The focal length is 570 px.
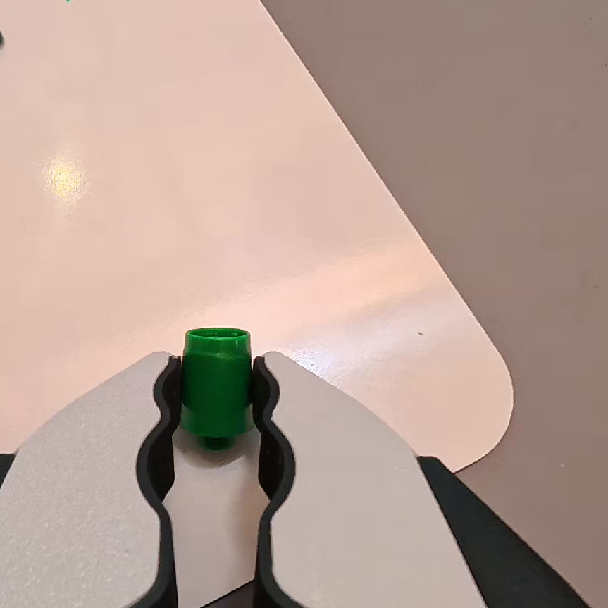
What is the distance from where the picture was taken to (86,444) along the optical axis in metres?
0.090

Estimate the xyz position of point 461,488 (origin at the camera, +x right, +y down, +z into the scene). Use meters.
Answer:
(0.024, 0.030, 0.090)

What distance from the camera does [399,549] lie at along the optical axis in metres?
0.077

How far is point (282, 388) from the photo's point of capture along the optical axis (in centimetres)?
11.2

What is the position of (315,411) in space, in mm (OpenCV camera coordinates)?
(1, 21, 106)

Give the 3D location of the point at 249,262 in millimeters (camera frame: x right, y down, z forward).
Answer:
(-17, -10, 166)

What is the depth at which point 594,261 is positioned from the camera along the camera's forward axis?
0.599 ft

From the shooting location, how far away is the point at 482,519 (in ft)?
0.276

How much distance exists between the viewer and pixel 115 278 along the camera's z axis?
157 mm

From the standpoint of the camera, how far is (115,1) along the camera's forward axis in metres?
0.199

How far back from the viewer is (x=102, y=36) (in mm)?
192

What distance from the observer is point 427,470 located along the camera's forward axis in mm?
93
